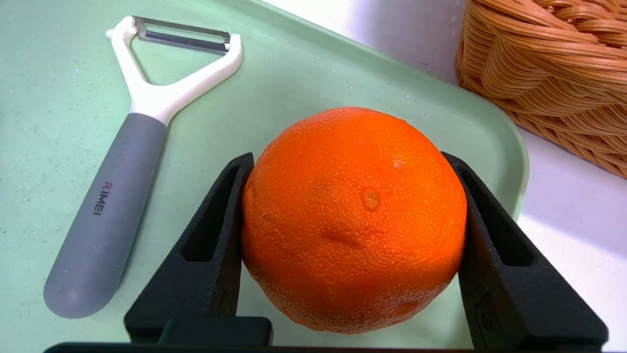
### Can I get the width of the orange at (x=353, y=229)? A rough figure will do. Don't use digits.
six centimetres

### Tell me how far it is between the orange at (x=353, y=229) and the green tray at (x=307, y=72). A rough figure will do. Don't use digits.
twelve centimetres

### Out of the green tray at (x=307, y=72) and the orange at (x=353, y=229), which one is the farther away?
the green tray

